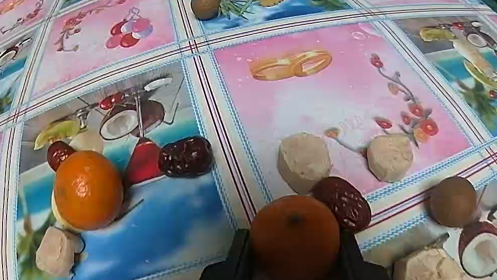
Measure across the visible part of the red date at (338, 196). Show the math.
Physical size ≈ 2.7 cm
Opposite edges: (322, 179), (367, 226)
Size in pixels = √((367 − 322)² + (226 − 179)²) = 65 px
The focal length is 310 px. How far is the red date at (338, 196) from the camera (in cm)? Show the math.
Distance = focal length × physical size / size in pixels = 310 × 2.7 / 65 = 12.9 cm
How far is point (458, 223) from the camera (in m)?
0.125
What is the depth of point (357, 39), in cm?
20.5
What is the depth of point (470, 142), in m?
0.163
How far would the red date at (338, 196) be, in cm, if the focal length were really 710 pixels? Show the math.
Distance = focal length × physical size / size in pixels = 710 × 2.7 / 65 = 29.5 cm
